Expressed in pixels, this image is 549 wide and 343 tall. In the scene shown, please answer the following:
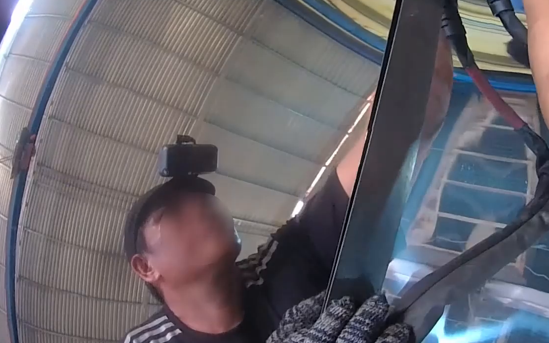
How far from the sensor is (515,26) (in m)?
0.245

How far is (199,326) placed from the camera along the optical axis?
1.456ft

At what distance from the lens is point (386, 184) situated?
0.262 m

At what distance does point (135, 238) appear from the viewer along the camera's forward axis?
1.390ft

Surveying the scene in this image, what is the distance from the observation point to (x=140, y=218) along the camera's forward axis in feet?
1.367

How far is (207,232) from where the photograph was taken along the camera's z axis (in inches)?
17.71

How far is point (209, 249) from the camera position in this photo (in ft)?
1.432

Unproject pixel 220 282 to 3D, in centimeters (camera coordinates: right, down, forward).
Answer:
(-9.1, 17.5, 45.7)

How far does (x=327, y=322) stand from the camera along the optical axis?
23.0 cm

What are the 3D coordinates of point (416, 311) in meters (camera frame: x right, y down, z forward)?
(0.141, 0.150, 0.267)

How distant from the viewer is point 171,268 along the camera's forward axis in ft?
1.397

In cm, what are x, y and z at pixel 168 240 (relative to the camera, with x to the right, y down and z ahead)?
(-15.9, 10.0, 42.1)
